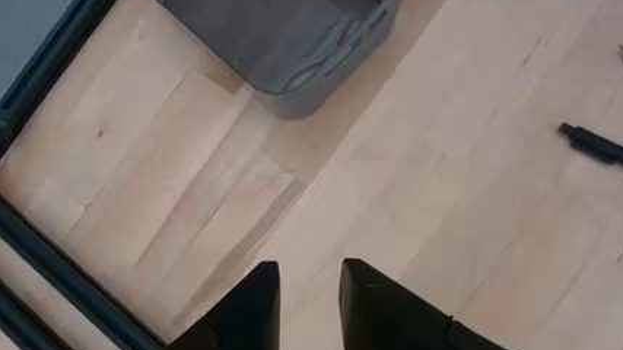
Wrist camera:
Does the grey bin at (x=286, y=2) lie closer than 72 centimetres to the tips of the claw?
yes
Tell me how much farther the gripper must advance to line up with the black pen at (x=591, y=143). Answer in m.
0.219 metres
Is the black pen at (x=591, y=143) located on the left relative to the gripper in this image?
no
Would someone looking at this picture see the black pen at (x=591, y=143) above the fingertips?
yes
